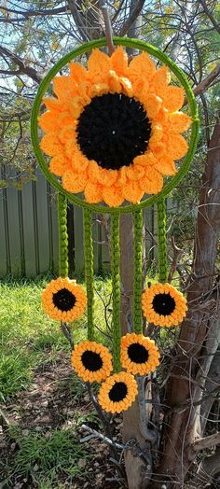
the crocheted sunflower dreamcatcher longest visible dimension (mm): 589
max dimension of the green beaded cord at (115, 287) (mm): 270
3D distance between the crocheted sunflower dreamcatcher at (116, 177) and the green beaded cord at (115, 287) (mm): 201
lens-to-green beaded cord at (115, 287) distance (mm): 1159
